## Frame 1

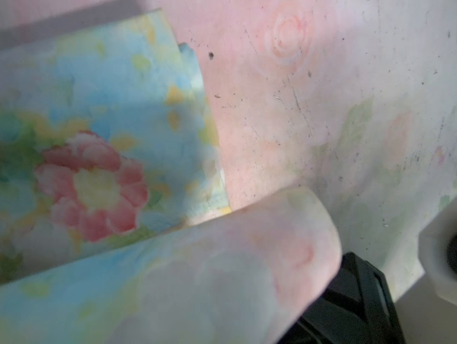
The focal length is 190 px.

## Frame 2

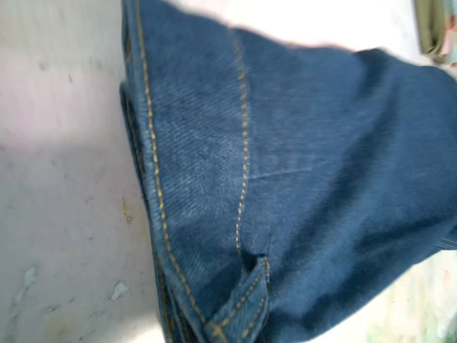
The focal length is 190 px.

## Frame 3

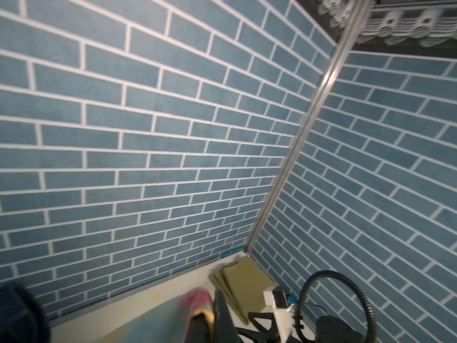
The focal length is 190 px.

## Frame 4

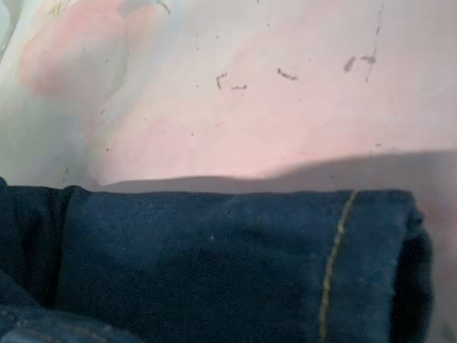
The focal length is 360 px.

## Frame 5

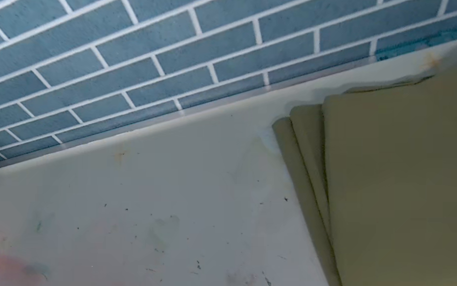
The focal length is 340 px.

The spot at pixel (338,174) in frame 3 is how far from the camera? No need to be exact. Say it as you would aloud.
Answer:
Six hundred ninety-two millimetres
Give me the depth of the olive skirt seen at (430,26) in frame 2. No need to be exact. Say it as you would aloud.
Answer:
Three hundred ten millimetres
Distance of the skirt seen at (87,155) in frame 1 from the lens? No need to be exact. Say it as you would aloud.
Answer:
Seventy-seven millimetres
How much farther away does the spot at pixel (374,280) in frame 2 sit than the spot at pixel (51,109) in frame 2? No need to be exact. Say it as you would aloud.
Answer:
Eighty millimetres
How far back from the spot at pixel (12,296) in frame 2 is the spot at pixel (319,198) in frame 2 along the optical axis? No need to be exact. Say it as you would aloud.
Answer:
Forty-six millimetres
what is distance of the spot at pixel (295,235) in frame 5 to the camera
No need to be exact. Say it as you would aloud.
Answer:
Three hundred sixty-six millimetres
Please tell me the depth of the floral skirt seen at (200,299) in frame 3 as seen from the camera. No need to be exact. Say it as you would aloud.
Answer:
Eighty-one millimetres
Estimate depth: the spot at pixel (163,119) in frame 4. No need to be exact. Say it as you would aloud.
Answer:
One hundred eighty millimetres
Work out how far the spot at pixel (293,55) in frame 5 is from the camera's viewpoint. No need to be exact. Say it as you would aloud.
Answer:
Four hundred sixty-four millimetres
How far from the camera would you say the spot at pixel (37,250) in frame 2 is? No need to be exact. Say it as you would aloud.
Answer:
Eighty-five millimetres
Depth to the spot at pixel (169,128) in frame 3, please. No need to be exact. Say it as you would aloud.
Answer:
Four hundred thirty-seven millimetres
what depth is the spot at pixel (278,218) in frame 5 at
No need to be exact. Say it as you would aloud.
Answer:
Three hundred seventy-eight millimetres
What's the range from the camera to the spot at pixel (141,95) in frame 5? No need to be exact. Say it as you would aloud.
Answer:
Four hundred seventy-six millimetres
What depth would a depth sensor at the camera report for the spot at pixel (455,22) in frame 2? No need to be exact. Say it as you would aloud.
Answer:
Three hundred two millimetres
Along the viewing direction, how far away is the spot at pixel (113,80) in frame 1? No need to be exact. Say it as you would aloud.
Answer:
Seventy-six millimetres
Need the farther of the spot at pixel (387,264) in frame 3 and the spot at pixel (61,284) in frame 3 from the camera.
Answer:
The spot at pixel (387,264) in frame 3
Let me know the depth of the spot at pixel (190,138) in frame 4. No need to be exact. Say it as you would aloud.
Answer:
One hundred sixty-six millimetres
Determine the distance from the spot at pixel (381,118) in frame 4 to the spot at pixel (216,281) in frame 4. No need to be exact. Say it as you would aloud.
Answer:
Seventy-one millimetres
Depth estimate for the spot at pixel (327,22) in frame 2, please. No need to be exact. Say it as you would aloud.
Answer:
Two hundred two millimetres
